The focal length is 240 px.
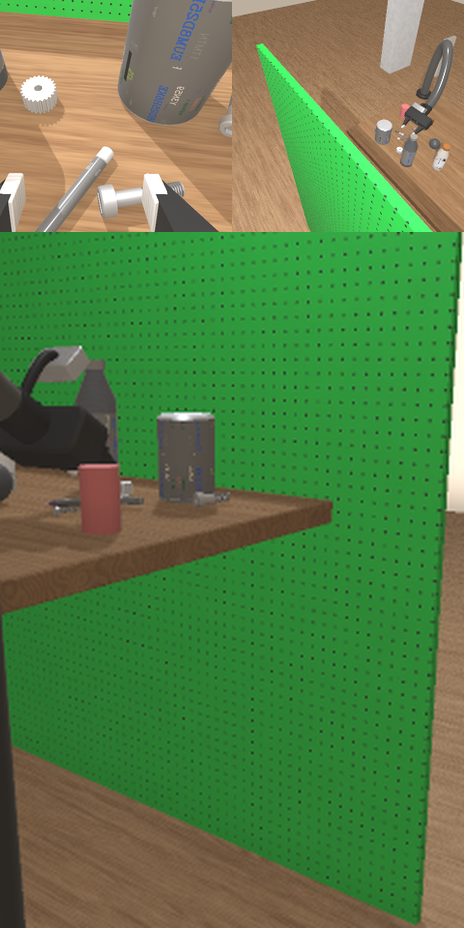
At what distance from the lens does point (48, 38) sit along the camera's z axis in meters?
0.25

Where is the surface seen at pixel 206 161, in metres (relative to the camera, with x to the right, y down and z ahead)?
(0.066, 0.033, 0.188)

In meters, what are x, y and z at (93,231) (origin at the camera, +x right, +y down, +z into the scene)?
(-0.014, 0.070, 0.149)

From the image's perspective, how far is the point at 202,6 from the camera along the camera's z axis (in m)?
0.12

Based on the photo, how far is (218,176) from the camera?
7.18 inches

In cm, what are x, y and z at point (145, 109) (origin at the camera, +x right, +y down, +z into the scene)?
(2.2, -0.5, 18.9)

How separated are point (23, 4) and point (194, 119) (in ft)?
1.81

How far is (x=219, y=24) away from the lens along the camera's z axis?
127 millimetres

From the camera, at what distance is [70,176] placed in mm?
167

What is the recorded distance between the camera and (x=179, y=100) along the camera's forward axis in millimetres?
174

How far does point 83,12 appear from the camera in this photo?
60.2 cm

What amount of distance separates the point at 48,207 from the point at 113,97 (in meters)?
0.10

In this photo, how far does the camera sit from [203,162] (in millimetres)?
187

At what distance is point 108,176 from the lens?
0.562ft
